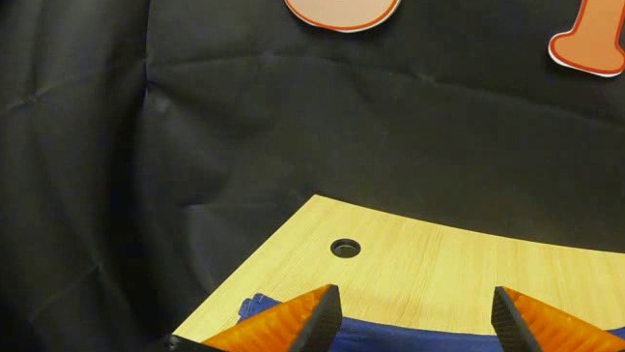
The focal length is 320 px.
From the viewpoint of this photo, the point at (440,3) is 312 mm away.
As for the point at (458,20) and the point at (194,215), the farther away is the point at (194,215).
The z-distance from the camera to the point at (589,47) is 229 mm.
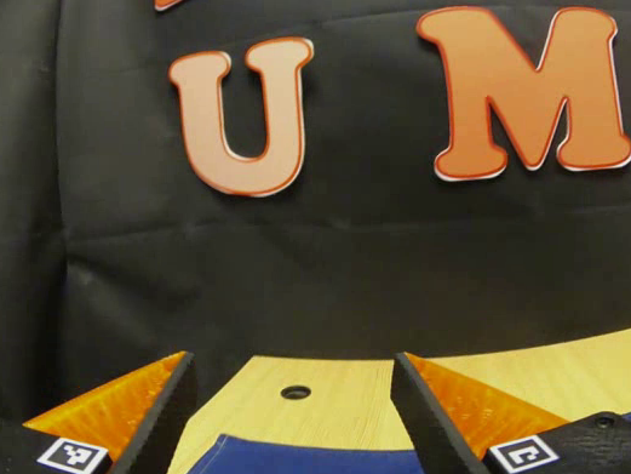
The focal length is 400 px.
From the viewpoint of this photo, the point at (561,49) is 493 mm away.
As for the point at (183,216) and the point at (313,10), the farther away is the point at (183,216).
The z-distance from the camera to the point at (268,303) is 811 mm.
